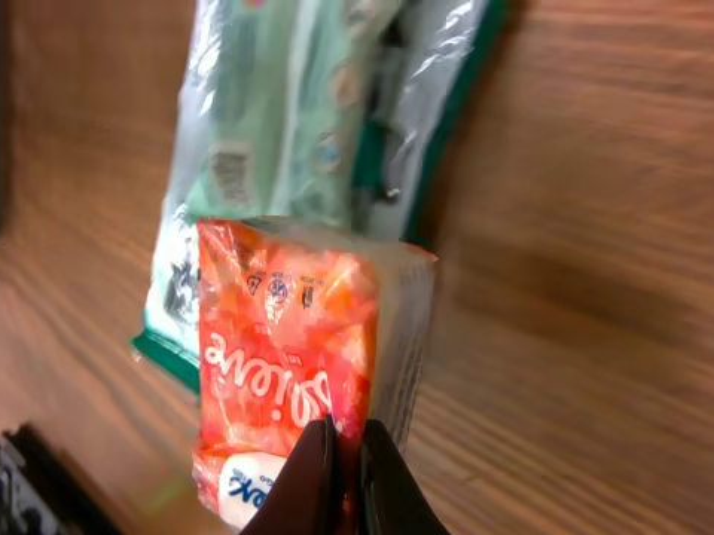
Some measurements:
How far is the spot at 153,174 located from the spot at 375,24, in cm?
17.1
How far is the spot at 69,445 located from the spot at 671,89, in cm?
43.7
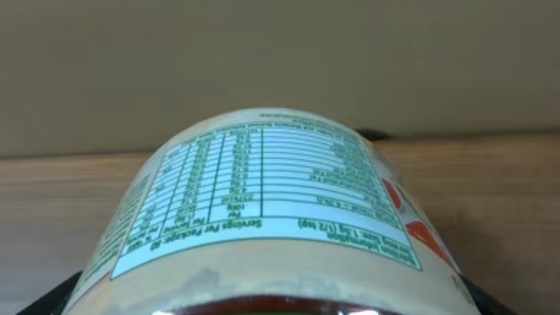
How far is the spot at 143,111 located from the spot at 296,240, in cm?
23.2
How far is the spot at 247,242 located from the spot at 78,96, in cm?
23.5
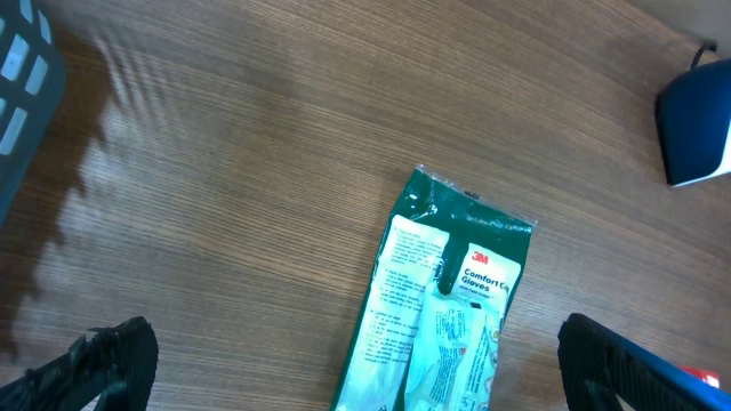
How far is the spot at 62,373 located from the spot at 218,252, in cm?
21.5
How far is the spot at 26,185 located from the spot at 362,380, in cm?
26.9
